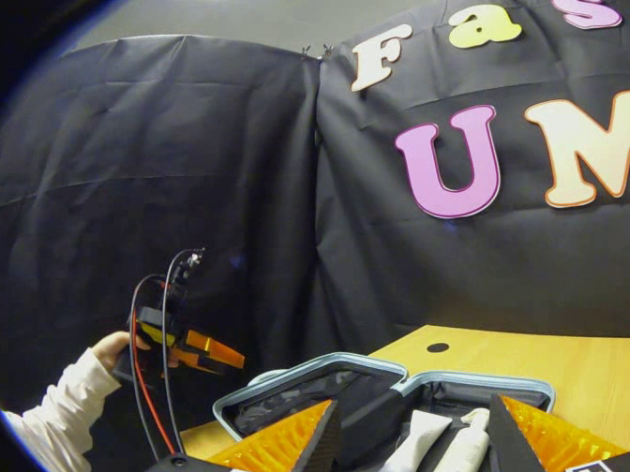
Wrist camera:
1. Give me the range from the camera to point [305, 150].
I'd estimate 114.5 cm.
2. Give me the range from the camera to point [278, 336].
I'd estimate 96.3 cm.
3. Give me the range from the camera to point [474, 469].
I'd estimate 17.8 cm.
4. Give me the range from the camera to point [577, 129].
I'd estimate 46.4 cm.
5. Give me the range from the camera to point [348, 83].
I'd estimate 111.2 cm.
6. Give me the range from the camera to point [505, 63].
I'd estimate 62.1 cm.
